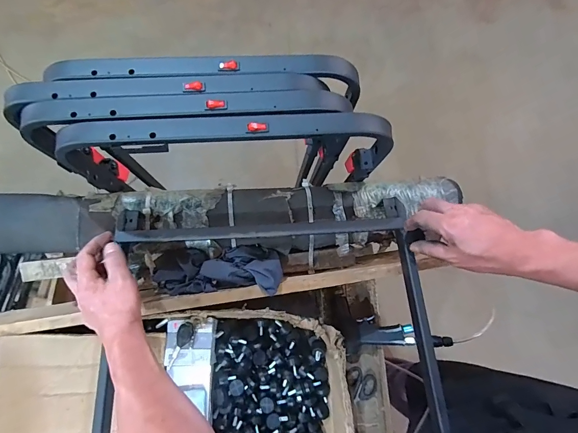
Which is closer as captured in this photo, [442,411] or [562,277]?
[562,277]

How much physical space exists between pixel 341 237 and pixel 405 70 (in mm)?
1596

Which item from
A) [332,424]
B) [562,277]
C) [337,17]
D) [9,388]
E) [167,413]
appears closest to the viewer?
[167,413]

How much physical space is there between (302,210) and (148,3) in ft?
7.529

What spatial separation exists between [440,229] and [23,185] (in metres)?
1.835

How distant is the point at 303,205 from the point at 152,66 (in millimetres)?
324

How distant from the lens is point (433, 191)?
2.034 feet

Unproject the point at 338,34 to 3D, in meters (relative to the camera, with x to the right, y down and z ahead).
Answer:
(0.281, -1.047, 1.897)

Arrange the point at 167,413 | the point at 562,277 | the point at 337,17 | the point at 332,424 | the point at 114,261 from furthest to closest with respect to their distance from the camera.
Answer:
the point at 337,17
the point at 332,424
the point at 114,261
the point at 562,277
the point at 167,413

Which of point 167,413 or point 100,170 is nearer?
point 167,413

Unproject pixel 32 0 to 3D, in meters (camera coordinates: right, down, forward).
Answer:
(-1.452, -1.224, 1.781)

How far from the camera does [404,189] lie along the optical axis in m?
0.620

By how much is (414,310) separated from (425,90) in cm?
163.3

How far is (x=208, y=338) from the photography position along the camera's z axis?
0.579 m

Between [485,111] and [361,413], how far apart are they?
1.789 metres

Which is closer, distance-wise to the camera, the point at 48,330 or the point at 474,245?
the point at 474,245

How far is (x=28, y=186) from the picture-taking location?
1530 mm

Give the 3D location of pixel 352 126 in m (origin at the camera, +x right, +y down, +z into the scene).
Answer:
(0.083, -0.120, 0.441)

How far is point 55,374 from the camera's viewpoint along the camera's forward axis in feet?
1.705

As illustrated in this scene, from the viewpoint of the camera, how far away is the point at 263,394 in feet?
2.060

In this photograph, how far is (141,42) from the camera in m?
1.788

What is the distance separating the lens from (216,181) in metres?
1.531

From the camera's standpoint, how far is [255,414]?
0.609 meters
